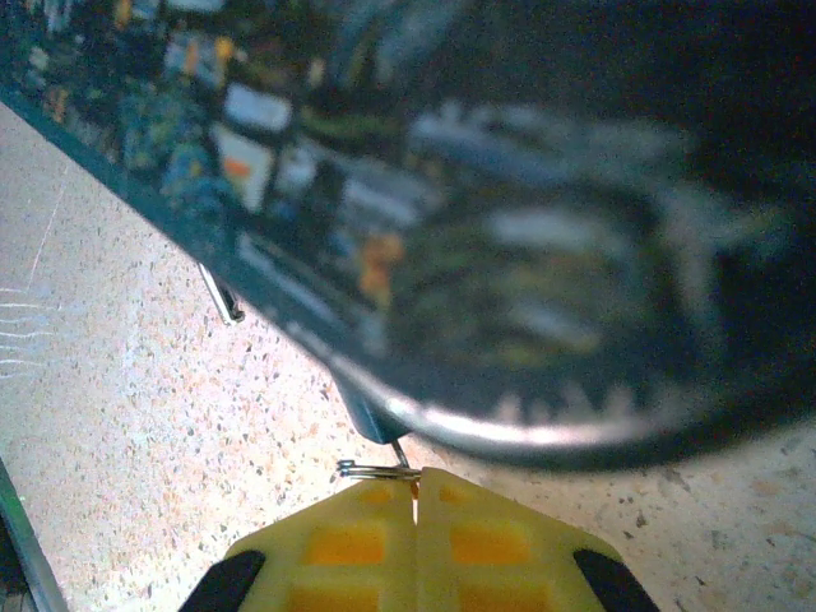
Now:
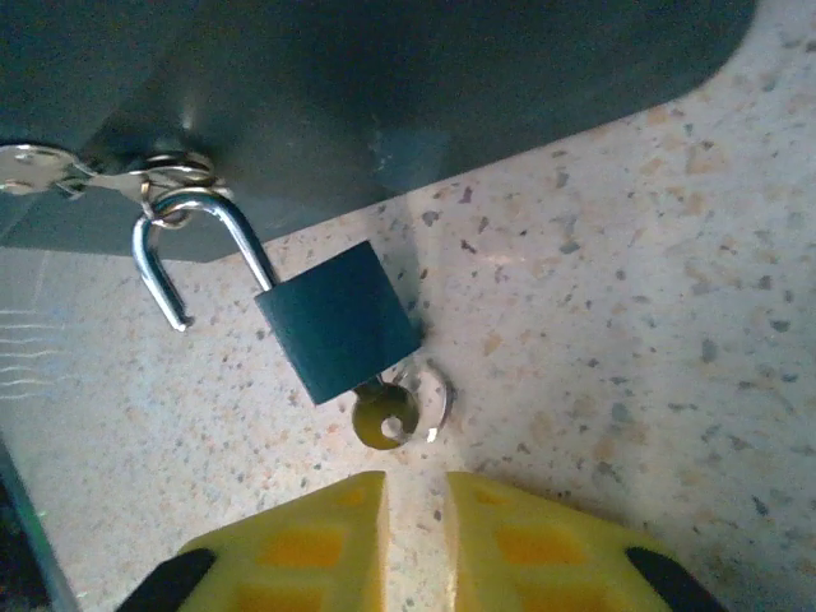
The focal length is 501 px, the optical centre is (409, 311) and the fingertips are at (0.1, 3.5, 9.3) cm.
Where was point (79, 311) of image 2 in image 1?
[80, 293]
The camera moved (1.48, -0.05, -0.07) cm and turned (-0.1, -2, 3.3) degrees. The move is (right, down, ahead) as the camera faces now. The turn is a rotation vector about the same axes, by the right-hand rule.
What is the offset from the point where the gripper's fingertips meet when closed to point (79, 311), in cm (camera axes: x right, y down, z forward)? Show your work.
Same point in image 1: (80, 293)
Lens distortion: small
Without the rotation = (80, 293) rotated by (0.1, 2, -3.3) degrees = (104, 311)
Disparity in x = 104 − 79 = 25 px
Pixels from centre = 104 − 409 = -305 px
Depth = (focal length × move right − pixels from centre × move ahead) / disparity = (501 × 1.48 − (-305) × (-0.07)) / 25 = (741.48 − 21.35) / 25 = 720.13 / 25 = 28.8 cm
Right of the camera ≈ -19.2 cm
Down from the camera ≈ 0.0 cm
From the fingertips = (right, down, depth) − fingertips = (-19.2, 0.0, 28.8) − (0.1, 3.5, 9.3) = (-19.3, -3.5, 19.5) cm
Is that point where the fingertips would close? no
